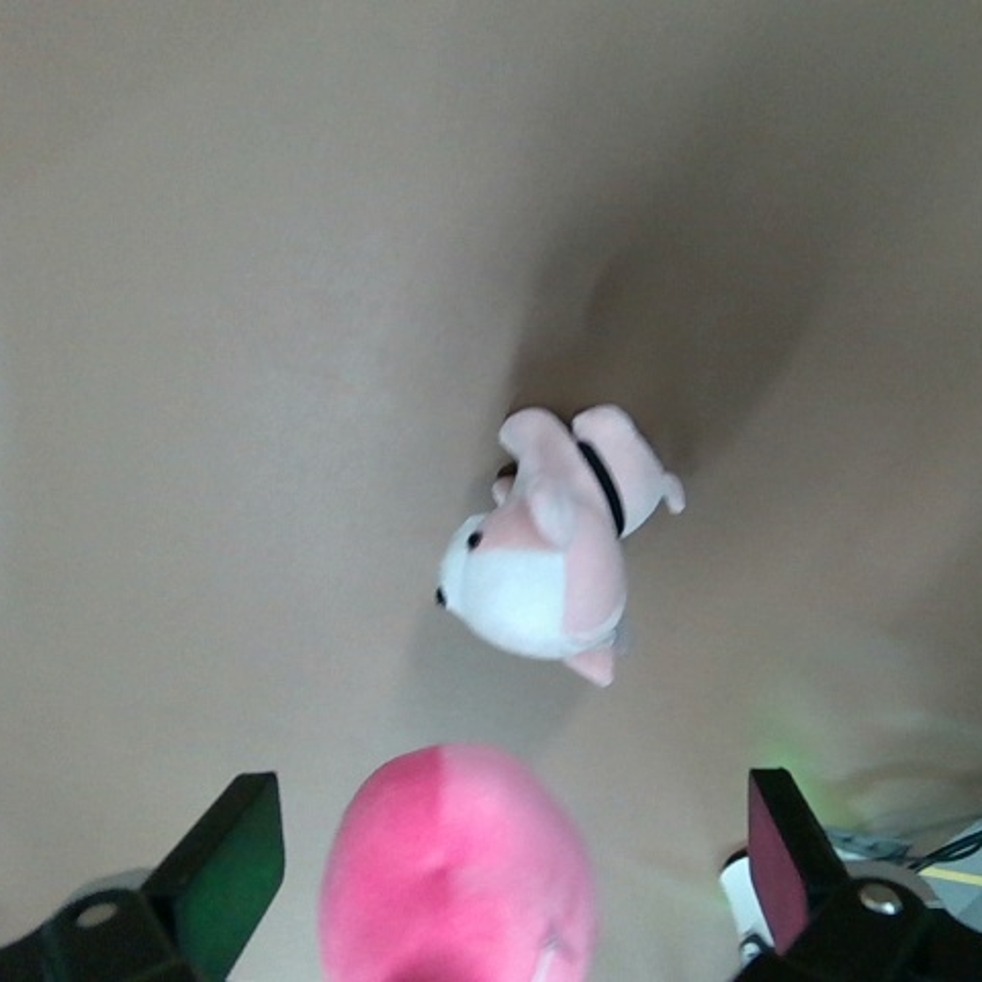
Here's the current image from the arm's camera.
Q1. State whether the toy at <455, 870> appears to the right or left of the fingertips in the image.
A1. left

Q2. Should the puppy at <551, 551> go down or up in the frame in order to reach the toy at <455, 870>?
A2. down

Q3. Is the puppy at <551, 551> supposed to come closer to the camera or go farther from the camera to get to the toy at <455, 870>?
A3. closer

